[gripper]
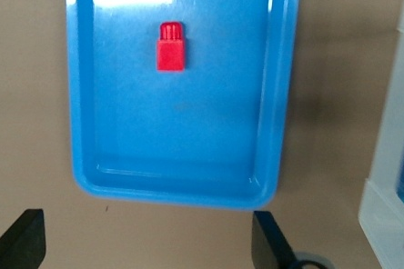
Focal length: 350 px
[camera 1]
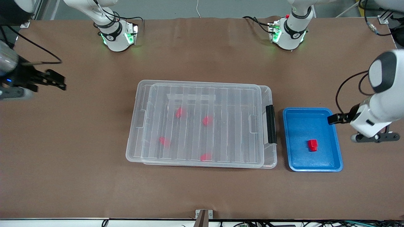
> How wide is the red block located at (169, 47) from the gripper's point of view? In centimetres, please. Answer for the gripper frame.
3.3
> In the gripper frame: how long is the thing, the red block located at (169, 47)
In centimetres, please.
5.7
